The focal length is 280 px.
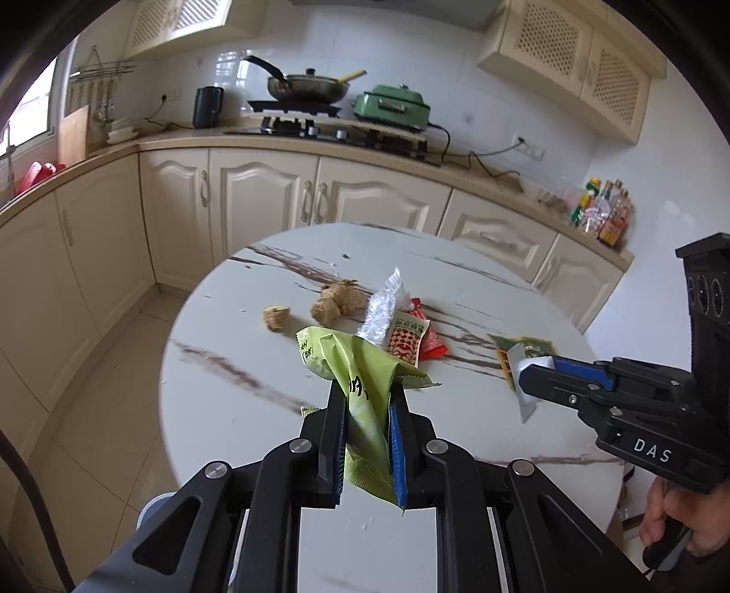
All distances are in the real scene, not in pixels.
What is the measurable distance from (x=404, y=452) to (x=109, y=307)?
137.3 cm

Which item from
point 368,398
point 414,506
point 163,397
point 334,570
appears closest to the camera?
point 414,506

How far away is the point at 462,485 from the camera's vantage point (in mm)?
61

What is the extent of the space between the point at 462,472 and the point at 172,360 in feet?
0.815

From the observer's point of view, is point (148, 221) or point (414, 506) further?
point (148, 221)

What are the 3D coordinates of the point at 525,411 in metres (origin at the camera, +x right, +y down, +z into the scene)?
(0.161, 0.087, 0.255)

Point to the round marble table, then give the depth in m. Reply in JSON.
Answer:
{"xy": [256, 379], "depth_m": 0.230}

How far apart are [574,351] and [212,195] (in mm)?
1131

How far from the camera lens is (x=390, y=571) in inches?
5.29

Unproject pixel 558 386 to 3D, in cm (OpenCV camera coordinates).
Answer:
(11.8, 3.8, 14.8)

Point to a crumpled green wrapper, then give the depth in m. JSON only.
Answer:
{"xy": [361, 365], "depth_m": 0.116}

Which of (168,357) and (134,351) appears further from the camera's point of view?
(134,351)

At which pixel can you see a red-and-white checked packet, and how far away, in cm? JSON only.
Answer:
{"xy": [407, 335], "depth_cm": 29.2}

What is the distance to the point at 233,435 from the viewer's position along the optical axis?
0.615 ft

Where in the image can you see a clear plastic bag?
[383,310]

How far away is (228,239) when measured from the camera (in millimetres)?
1011

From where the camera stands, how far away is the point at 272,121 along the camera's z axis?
37.67 inches

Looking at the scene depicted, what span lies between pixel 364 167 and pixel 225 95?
1090 mm

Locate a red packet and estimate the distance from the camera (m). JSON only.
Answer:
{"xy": [429, 340], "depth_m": 0.297}

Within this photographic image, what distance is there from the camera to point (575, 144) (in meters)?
0.975

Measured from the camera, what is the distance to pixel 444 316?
1.141ft

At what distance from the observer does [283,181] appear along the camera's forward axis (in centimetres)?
84.0
